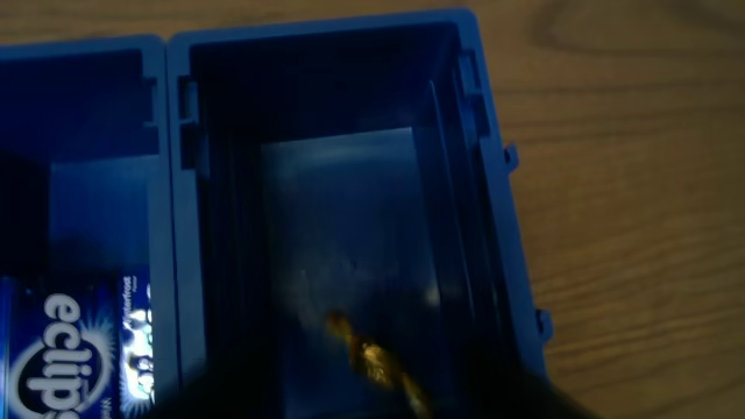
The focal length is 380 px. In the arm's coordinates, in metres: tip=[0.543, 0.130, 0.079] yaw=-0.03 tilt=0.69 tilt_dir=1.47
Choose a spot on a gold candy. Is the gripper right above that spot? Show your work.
Gold candy: pixel (371, 356)
Where the gripper would land: (361, 310)
Offset right in the picture ≈ 0.006 m
Offset up in the picture ≈ -0.020 m
Picture right, in the arm's axes = (cos(yaw), sin(yaw)) = (cos(-0.03), sin(-0.03)) = (1.000, -0.030)
Picture up, in the arm's axes = (-sin(yaw), cos(yaw)) = (0.030, 1.000)
Move = offset right × picture right + offset up × picture up = 0.006 × (1.000, -0.030) + (-0.020) × (0.030, 1.000) = (0.005, -0.020) m
New position = tip + move = (0.543, 0.130) + (0.005, -0.020) = (0.548, 0.110) m
Distance to move = √(0.005² + (-0.020)²) = 0.021 m
Lined up (within 0.02 m)? 0.021 ≥ 0.02, so no
